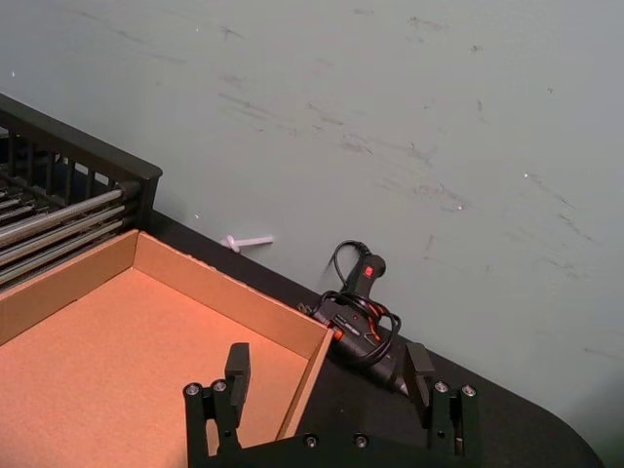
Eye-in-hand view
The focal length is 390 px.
Query: Is the separation between the spot at (296,67) and the camera under 50cm? Return a boolean.
Result: True
Query: Is the separation between the spot at (568,150) and the camera under 20cm? Return a boolean.
Result: False
Query: Is the separation between the spot at (548,267) and the camera under 20cm? Return a boolean.
Result: False
